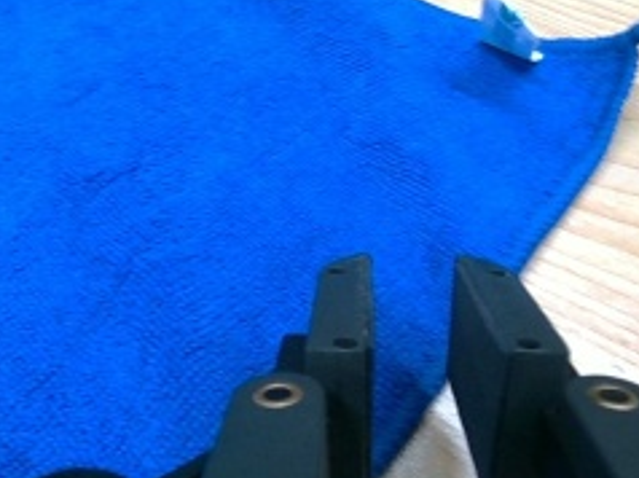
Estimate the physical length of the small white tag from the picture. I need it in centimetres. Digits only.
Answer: 2.4
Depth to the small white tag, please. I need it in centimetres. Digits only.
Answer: 17.7
